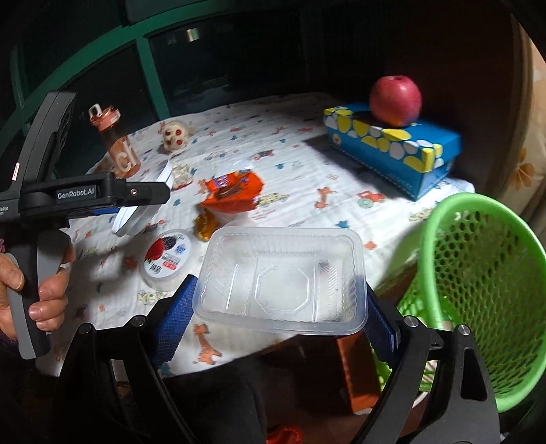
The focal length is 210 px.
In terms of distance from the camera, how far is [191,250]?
25.1 centimetres

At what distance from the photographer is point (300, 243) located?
12.4 centimetres

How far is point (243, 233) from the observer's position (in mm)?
128

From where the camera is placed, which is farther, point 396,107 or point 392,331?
point 396,107

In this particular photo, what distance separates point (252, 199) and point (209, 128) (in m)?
0.516

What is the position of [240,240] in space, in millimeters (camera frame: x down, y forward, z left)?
(13, 130, 21)

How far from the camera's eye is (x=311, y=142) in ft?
1.425

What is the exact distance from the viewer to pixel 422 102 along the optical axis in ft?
0.938

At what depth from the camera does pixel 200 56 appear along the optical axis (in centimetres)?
53.6

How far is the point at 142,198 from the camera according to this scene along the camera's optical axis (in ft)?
0.440

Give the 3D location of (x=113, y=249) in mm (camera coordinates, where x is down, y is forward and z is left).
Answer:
(51, 293, 288)

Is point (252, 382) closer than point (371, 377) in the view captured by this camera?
Yes

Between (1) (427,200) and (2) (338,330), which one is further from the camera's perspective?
(1) (427,200)

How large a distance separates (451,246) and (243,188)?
31.6cm

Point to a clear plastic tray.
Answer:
[283, 276]

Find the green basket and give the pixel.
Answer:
[477, 273]

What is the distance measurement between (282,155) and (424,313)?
36.5 centimetres

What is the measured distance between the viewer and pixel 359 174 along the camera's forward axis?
12.96 inches

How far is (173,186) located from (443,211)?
43.4cm
